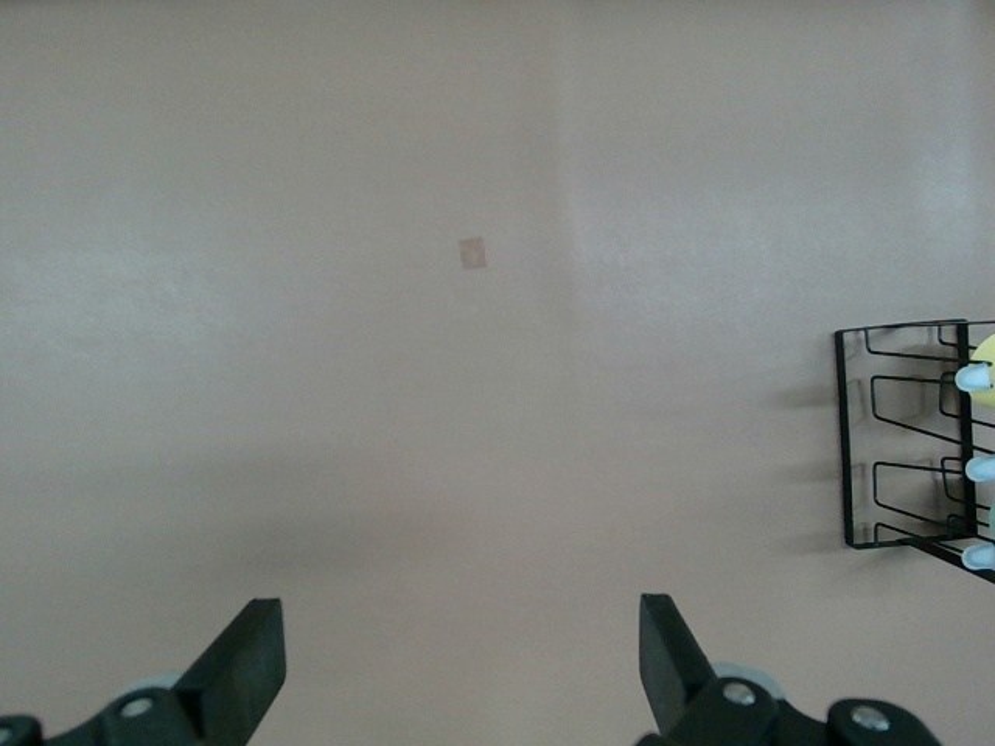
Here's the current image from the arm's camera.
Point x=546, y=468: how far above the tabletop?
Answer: 0 mm
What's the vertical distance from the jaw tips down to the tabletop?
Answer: 439 mm
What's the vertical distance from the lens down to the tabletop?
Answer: 600 mm
